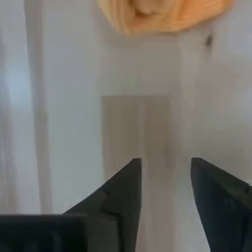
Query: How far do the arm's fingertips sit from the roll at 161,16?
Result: Measured from the fingertips, the roll at 161,16 is 7.2 centimeters away.
